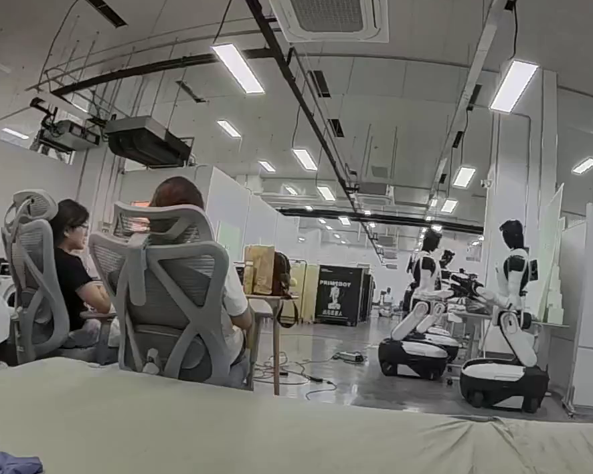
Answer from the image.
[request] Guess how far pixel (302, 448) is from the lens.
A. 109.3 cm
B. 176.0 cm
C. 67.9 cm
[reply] C
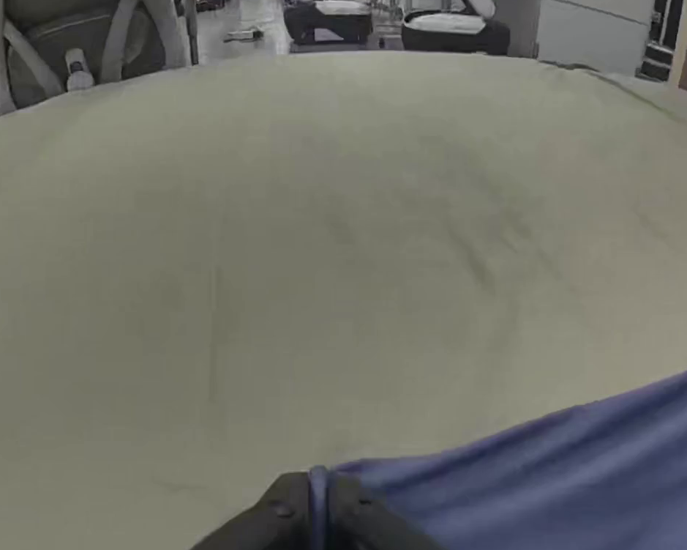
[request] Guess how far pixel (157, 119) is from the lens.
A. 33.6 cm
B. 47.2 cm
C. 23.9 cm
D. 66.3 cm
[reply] B
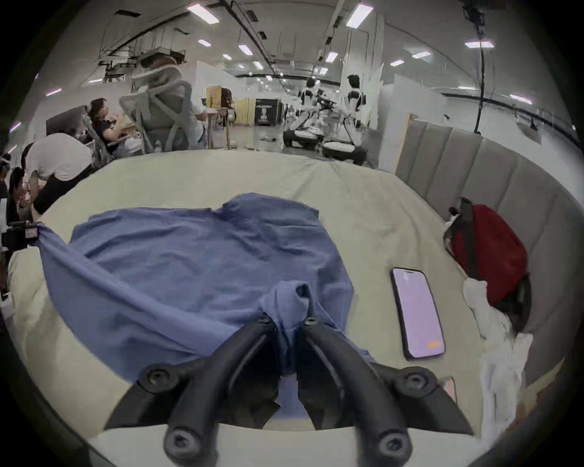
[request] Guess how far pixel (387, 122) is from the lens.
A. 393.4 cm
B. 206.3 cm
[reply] B
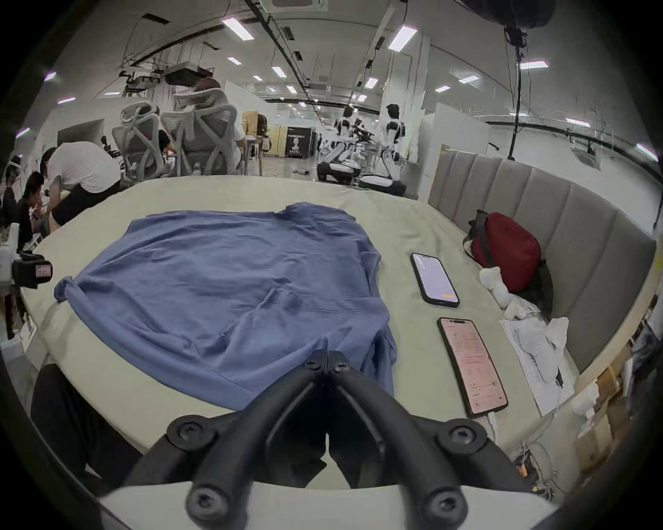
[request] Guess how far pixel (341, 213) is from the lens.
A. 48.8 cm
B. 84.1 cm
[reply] A
